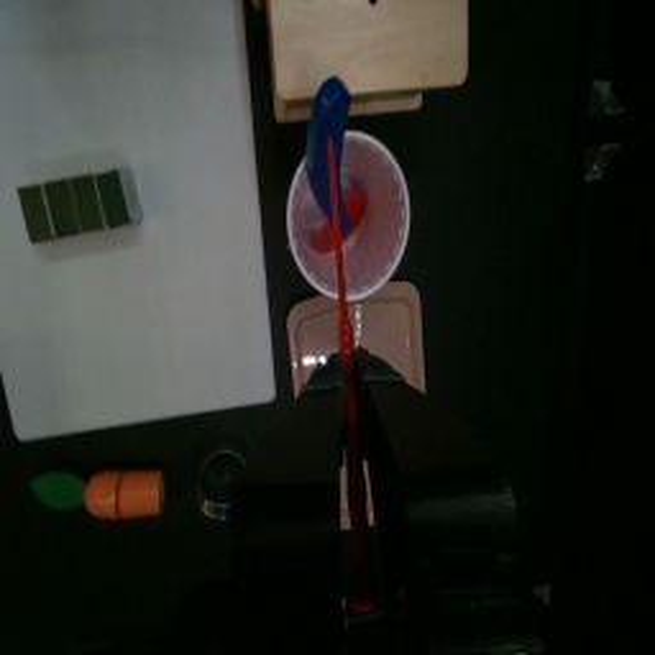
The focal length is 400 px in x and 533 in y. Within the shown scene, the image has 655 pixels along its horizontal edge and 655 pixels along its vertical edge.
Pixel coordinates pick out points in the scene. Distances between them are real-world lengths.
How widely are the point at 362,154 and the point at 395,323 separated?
155 mm

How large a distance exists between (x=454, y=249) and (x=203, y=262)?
283 mm

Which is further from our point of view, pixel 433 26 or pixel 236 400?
pixel 236 400

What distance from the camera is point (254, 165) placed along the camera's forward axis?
1.382 ft

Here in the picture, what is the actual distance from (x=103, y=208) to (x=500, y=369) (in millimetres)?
455

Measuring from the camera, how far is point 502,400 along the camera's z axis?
1.634 feet

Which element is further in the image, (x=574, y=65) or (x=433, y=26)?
(x=574, y=65)

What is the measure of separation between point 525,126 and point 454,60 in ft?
0.48

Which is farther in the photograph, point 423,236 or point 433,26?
point 423,236

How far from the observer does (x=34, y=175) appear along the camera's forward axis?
39.6 centimetres

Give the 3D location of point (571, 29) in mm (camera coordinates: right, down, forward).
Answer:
(274, -254, 450)

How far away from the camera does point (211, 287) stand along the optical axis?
43.1cm

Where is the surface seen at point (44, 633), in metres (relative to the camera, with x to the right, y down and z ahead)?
(-0.329, 0.264, 0.458)

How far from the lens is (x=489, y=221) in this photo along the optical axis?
0.46 meters

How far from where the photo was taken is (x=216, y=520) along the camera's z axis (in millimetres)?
464

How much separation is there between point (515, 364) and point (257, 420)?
31.8 centimetres

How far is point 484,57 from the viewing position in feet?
1.45

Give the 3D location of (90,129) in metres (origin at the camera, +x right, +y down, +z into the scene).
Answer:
(-0.240, -0.150, 0.397)

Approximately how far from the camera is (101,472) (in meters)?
0.44

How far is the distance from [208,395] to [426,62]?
1.093 feet

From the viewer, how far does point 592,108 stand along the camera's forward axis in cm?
46.1
